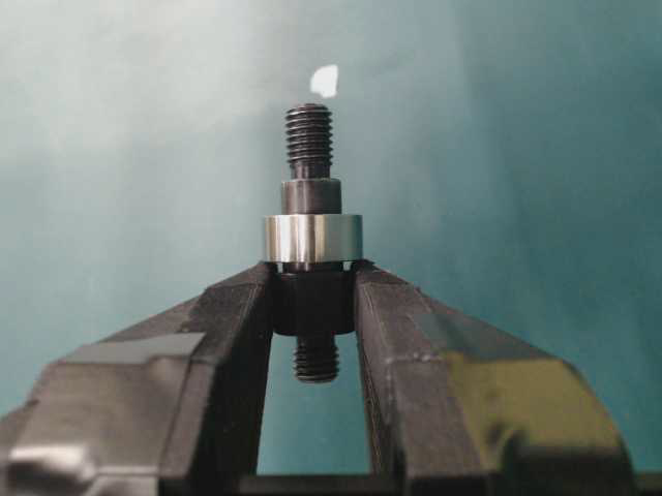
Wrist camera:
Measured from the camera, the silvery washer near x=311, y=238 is 15 centimeters away.
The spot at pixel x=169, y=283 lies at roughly 25 centimeters from the camera.
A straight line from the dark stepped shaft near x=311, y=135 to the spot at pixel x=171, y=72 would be 16 centimeters long.
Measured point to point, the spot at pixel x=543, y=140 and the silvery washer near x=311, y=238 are 13 centimeters apart.
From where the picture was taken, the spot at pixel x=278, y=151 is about 26 centimeters away.
